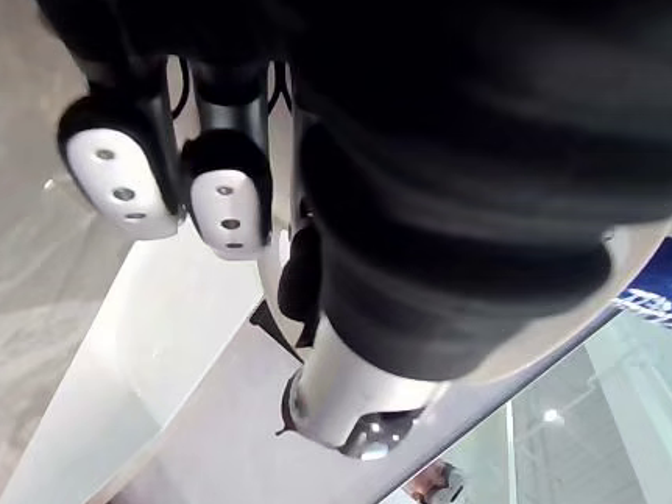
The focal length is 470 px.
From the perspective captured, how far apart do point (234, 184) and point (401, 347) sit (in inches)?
2.13

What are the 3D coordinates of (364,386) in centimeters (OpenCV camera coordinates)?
(0.5, 2.6, 9.3)

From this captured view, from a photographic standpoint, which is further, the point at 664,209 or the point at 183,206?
the point at 183,206

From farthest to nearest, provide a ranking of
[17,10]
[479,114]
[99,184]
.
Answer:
[99,184] > [17,10] > [479,114]

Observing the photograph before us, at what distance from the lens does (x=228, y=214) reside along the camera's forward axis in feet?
0.38

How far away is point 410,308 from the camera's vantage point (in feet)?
0.24

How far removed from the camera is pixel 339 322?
8.5cm

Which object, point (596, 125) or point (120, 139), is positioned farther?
point (120, 139)

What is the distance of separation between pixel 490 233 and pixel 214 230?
0.258ft

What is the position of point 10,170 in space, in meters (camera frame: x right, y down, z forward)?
(-0.078, -0.019, 0.109)

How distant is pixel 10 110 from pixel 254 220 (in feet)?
0.19

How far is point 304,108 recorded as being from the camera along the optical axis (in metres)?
0.07

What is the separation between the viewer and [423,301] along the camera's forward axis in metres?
0.07

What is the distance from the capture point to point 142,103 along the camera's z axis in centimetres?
8.9

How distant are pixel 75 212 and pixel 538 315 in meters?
0.12

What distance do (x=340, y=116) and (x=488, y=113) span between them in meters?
0.02

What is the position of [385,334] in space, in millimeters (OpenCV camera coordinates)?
(8, 14, 80)

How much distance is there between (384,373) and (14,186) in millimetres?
99

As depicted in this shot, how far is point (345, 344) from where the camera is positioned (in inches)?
3.46

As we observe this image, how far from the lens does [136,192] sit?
0.11 meters

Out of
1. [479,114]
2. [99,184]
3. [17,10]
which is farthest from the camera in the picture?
[99,184]

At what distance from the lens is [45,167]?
4.57 inches
